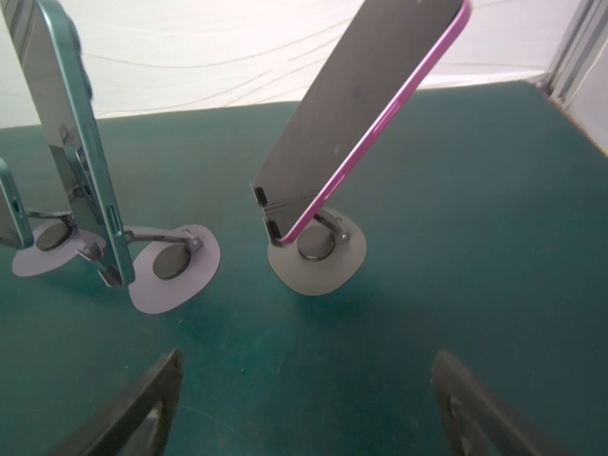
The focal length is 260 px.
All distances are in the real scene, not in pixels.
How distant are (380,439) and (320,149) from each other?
156 mm

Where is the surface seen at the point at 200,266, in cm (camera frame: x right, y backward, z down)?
(-9.3, -23.5, 3.2)

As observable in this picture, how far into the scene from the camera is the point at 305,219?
5.90 inches

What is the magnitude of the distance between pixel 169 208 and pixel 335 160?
0.755 ft

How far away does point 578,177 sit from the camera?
0.762 feet

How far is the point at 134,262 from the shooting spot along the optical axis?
0.250 m

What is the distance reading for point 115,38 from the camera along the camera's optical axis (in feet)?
1.266

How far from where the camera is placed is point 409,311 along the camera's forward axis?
185 millimetres

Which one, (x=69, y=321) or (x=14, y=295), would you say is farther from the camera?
(x=14, y=295)

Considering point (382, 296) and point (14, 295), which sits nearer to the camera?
point (382, 296)

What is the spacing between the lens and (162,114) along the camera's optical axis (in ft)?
1.482

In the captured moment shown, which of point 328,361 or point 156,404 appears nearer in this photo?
point 156,404

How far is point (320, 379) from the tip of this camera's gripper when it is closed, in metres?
0.085

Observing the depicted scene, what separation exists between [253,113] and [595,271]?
41.3 cm

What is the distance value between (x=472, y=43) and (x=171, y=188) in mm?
438

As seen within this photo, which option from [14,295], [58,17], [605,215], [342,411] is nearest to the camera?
[58,17]

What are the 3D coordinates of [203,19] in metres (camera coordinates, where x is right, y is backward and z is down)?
(-0.142, -0.354, -0.275)

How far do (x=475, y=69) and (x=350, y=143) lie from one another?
36.9cm

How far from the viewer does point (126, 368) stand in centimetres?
19.2

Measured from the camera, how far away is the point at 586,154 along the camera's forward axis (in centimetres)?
24.8

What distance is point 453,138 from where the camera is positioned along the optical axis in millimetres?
292

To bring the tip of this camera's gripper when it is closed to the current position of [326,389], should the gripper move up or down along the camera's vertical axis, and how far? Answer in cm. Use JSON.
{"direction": "down", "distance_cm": 4.7}

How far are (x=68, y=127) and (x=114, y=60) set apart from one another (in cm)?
40.1

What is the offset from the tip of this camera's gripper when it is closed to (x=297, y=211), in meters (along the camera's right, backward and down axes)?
(-0.004, -0.056, -0.057)

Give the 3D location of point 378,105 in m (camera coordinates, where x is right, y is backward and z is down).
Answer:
(0.036, -0.123, -0.056)

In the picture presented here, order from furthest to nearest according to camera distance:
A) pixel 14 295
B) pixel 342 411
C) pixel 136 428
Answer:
pixel 14 295, pixel 342 411, pixel 136 428

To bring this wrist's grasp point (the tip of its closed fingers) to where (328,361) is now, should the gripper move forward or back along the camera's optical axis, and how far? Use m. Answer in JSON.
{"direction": "forward", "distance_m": 0.077}
